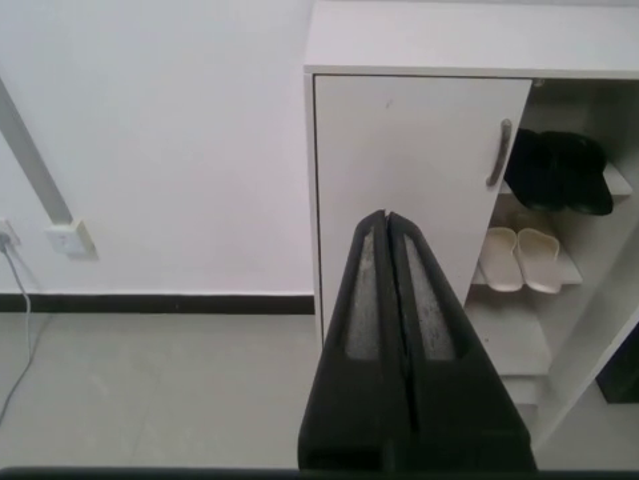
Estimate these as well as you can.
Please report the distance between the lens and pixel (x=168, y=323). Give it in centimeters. 111.7 cm
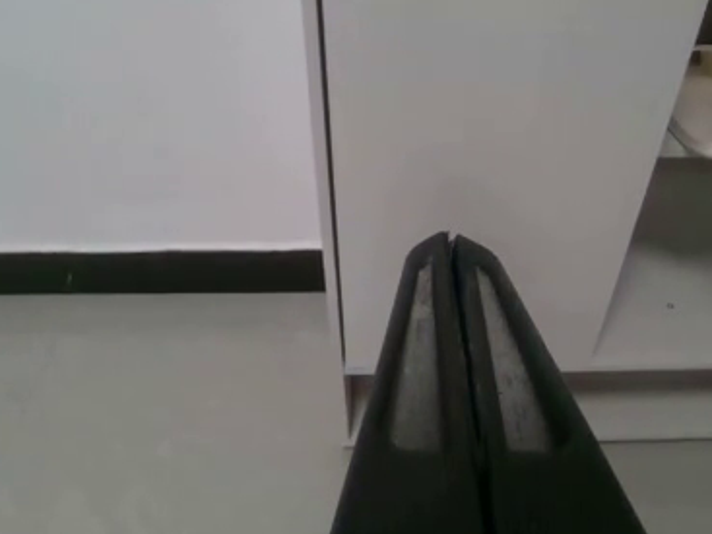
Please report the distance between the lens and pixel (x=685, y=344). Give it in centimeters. 61.2 cm
